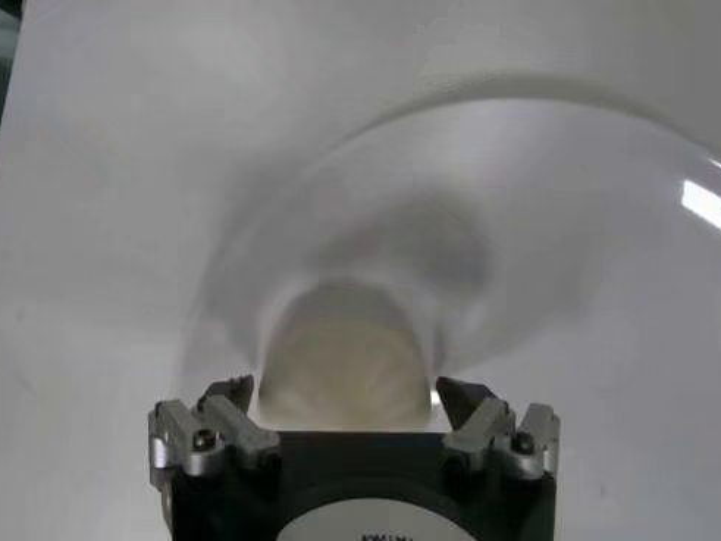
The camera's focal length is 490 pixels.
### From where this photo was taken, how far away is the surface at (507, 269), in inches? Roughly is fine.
It's 10 in away.

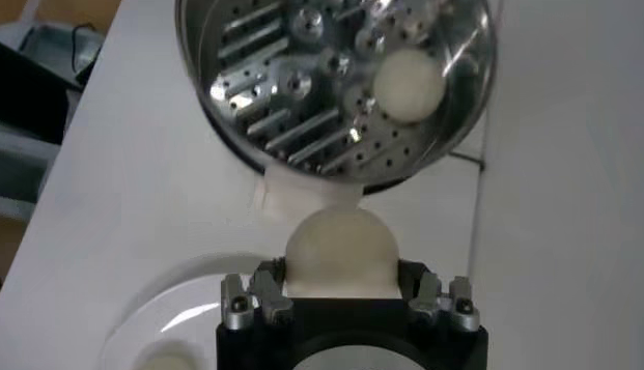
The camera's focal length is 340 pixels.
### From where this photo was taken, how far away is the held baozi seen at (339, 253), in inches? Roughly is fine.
It's 9 in away.

